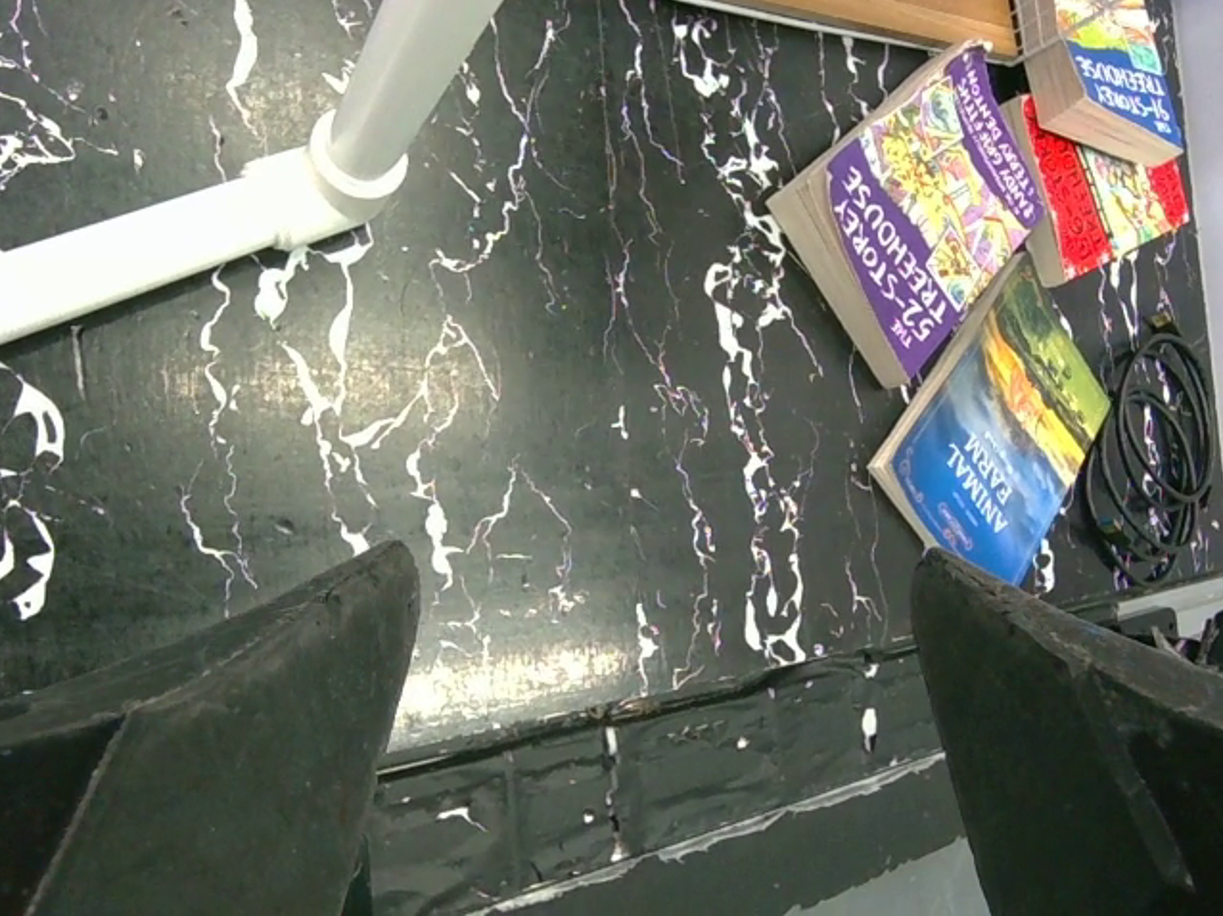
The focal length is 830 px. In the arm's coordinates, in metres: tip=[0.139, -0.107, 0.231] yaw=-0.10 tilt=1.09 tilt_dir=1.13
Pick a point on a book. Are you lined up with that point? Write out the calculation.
Book: pixel (907, 215)
Going straight down, the gripper lands at: (369, 557)
Offset right in the image ~ 0.286 m
Offset up in the image ~ 0.201 m
Image right, in the arm's axes = (cos(yaw), sin(yaw)) = (cos(-0.10), sin(-0.10)) = (0.995, -0.100)
Image up, in the arm's axes = (-sin(yaw), cos(yaw)) = (0.100, 0.995)
Move = offset right * image right + offset up * image up = 0.286 * (0.995, -0.100) + 0.201 * (0.100, 0.995) = (0.305, 0.171) m
Goal = tip + move = (0.139, -0.107) + (0.305, 0.171) = (0.444, 0.064) m
Length of the move = sqrt(0.305**2 + 0.171**2) = 0.350 m
Lined up (within 0.02 m)? 0.350 >= 0.02, so no
